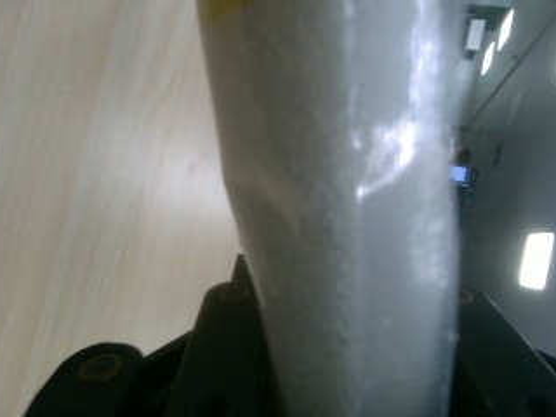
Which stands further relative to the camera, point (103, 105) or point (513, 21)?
point (513, 21)

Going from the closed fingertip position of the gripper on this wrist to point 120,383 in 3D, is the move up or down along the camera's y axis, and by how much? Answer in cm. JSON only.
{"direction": "down", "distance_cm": 1.9}

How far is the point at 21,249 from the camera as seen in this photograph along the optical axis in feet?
0.69

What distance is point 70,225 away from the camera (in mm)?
236

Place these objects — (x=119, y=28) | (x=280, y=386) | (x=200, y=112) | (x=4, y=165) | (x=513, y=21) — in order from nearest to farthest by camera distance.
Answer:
1. (x=280, y=386)
2. (x=4, y=165)
3. (x=119, y=28)
4. (x=200, y=112)
5. (x=513, y=21)

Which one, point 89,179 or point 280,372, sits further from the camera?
point 89,179

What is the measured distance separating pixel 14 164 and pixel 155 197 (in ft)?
0.41

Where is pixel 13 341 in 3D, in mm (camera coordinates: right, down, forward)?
(-152, 76, 219)

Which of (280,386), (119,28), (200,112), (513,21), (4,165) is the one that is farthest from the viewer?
(513,21)

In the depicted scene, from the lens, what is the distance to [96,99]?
9.27 inches

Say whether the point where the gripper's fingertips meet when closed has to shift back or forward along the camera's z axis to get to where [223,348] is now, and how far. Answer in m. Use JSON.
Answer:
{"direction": "back", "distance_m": 0.051}

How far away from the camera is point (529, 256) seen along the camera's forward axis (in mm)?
2611

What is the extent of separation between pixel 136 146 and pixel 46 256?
9.8 cm

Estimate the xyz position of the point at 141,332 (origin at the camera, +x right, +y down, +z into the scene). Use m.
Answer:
(-0.124, 0.113, 0.346)

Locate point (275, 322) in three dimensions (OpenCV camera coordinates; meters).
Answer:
(0.000, 0.020, 0.068)

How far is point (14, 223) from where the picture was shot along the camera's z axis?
201 millimetres

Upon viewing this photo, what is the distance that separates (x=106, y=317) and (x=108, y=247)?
60 millimetres

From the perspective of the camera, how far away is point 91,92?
0.23 metres

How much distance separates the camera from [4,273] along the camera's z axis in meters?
0.20

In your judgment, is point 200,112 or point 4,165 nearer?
point 4,165

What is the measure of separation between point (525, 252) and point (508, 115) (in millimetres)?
1177

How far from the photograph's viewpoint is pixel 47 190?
215 millimetres

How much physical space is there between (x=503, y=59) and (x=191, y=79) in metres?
3.48

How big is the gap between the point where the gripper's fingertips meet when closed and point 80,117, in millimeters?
183

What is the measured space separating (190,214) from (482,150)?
339.2cm

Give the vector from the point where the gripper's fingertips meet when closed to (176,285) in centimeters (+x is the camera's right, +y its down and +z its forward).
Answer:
(-11.2, 7.0, 26.4)

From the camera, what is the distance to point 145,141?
0.29 metres
